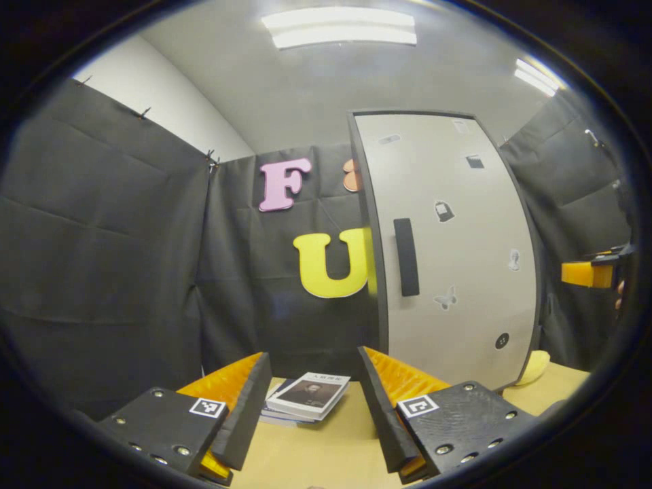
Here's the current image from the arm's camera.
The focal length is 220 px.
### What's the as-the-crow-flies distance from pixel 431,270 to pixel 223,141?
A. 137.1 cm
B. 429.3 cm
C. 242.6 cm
C

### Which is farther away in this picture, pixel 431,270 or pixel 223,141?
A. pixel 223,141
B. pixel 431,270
A

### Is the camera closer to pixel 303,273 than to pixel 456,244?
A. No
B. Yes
A

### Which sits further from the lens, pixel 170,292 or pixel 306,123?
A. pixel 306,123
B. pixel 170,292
A

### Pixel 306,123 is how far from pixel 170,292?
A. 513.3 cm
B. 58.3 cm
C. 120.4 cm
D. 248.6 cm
D

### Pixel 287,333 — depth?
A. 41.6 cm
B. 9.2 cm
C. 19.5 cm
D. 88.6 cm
D

